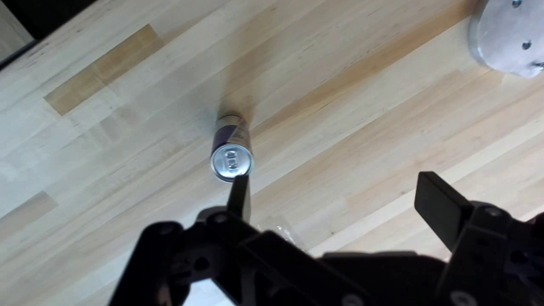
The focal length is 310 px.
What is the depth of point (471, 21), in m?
0.47
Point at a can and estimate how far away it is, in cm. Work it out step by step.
Location: (233, 146)
Edge pixels: (211, 149), (250, 144)
Size in pixels = sqrt((250 - 211)^2 + (149 - 144)^2) = 39 px
Actual size: about 4.7 cm
Depth = focal length * actual size / size in pixels = 310 * 4.7 / 39 = 37.4 cm
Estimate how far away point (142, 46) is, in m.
0.43
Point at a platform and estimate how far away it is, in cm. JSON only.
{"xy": [510, 35], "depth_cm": 47.5}
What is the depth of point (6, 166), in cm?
47.1
